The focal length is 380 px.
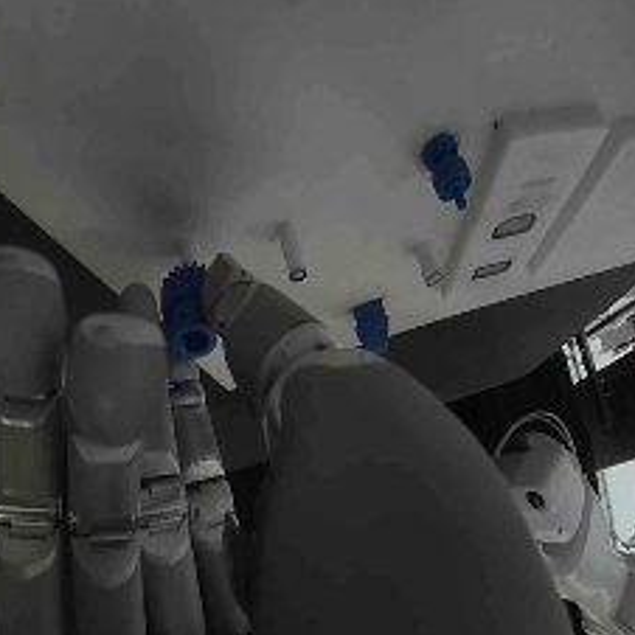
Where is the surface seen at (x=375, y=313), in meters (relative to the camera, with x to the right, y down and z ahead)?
(0.034, -0.002, 0.224)

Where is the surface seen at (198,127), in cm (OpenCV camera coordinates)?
(-3.3, -4.5, 10.3)

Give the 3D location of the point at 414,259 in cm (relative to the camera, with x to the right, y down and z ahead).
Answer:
(5.2, -2.6, 20.3)

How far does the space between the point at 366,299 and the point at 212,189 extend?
0.12m

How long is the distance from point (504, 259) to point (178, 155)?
0.591 ft

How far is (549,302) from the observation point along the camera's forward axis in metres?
0.33

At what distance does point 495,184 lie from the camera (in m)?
0.15

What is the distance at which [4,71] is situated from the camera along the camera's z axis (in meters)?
0.07

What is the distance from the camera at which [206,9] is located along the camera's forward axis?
0.08 m

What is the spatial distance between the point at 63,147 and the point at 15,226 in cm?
3.6

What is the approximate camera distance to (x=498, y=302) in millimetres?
291

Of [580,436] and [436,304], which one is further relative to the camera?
[580,436]

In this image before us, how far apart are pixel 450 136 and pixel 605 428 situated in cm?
172.2

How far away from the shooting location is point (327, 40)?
9.4 centimetres

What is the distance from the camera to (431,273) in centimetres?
18.5

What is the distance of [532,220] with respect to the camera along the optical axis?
0.586 feet

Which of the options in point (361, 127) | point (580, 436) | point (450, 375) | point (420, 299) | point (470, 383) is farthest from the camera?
point (580, 436)

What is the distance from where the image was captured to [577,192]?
0.17 m

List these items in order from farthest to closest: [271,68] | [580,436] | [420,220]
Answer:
[580,436] → [420,220] → [271,68]

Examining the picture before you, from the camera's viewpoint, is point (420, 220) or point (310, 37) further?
point (420, 220)

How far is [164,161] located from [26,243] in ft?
0.19

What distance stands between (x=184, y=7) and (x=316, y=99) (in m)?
0.04

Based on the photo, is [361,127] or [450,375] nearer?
[361,127]
